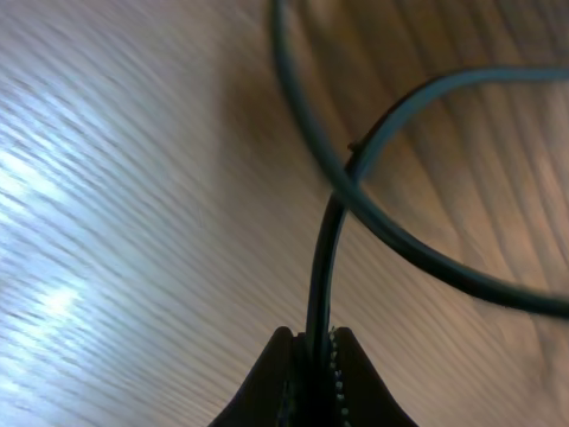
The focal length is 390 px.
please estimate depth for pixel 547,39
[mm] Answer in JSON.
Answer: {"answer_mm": 128}
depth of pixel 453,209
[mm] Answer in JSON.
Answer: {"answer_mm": 147}
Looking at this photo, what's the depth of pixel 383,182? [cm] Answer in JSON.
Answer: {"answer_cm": 13.6}
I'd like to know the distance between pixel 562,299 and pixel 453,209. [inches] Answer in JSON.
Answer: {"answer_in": 3.6}
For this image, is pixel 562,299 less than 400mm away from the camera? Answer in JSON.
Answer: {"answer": true}
